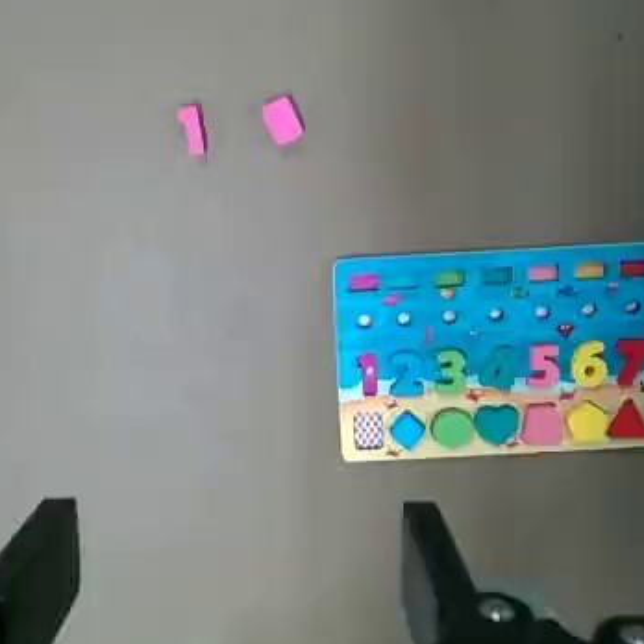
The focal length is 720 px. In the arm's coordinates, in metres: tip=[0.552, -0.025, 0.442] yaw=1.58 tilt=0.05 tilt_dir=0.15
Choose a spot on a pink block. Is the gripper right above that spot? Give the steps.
Pink block: at (280, 113)
Where the gripper would land: (275, 256)
Error right in the picture ≈ 0.005 m
Error up in the picture ≈ 0.114 m
Picture right, in the arm's axes = (cos(yaw), sin(yaw)) = (cos(1.58), sin(1.58)) = (-0.009, 1.000)
Picture up, in the arm's axes = (-sin(yaw), cos(yaw)) = (-1.000, -0.009)
Move = error right × picture right + error up × picture up = 0.005 × (-0.009, 1.000) + 0.114 × (-1.000, -0.009) = (-0.114, 0.004) m
Goal = tip + move = (0.552, -0.025) + (-0.114, 0.004) = (0.438, -0.021) m
Length of the move = √((-0.114)² + 0.004²) = 0.114 m
Lined up (within 0.02 m)? 0.114 ≥ 0.02, so no
